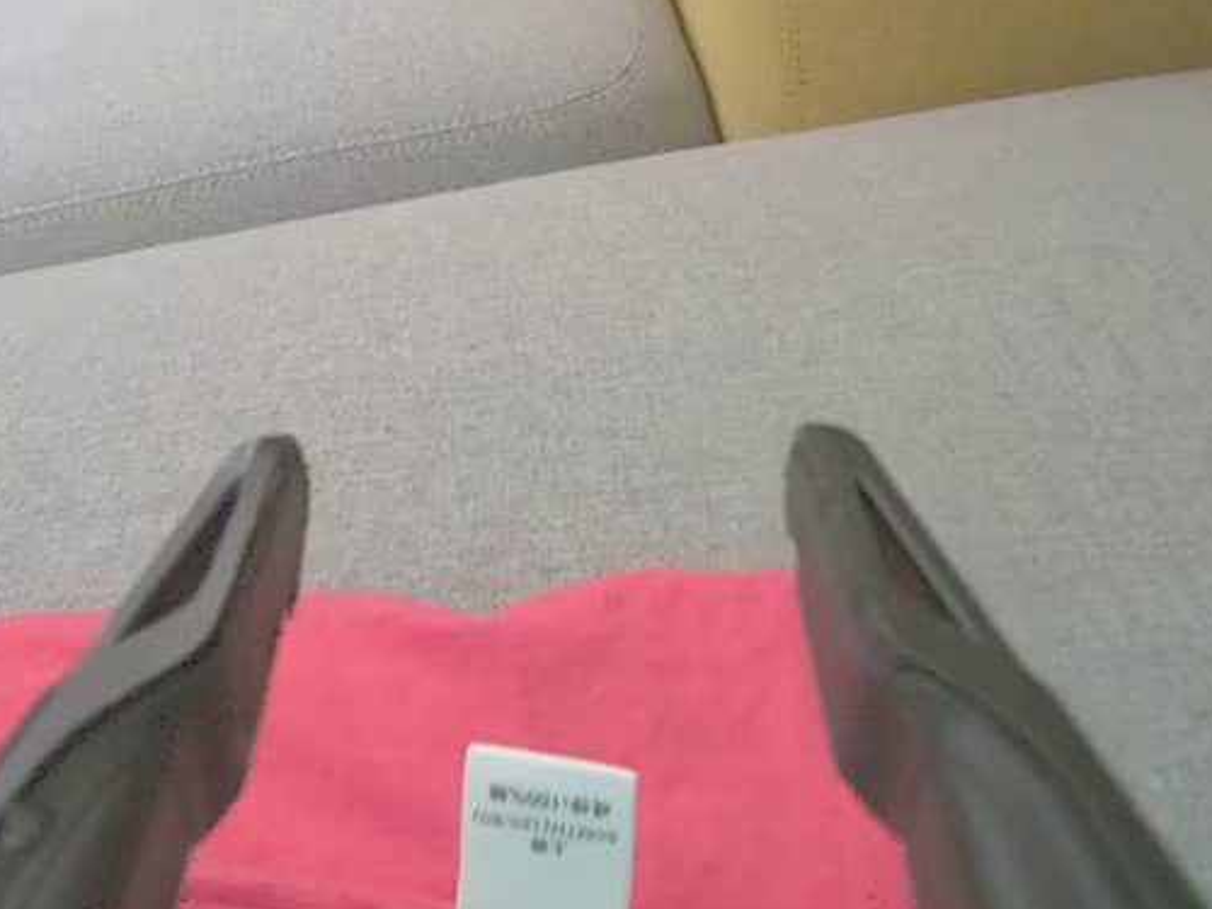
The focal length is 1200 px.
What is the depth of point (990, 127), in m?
0.435
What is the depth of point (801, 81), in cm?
56.2
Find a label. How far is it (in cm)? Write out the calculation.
Location: (541, 849)
Endpoints: (462, 841), (633, 855)
Size in the image = √((633 − 462)² + (855 − 841)²) = 172 px
Real size ≈ 2.6 cm
Depth = focal length × real size ÷ size in the image = 1200 × 2.6 ÷ 172 = 18.1 cm
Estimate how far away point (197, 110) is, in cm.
64.8
